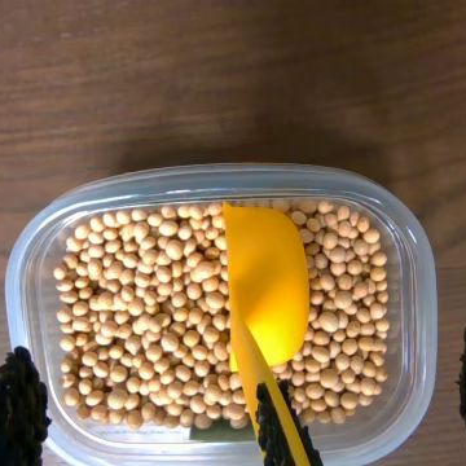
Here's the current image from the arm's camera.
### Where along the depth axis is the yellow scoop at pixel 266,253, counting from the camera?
Around 6 inches

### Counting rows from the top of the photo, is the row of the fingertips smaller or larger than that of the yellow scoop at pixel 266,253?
Larger

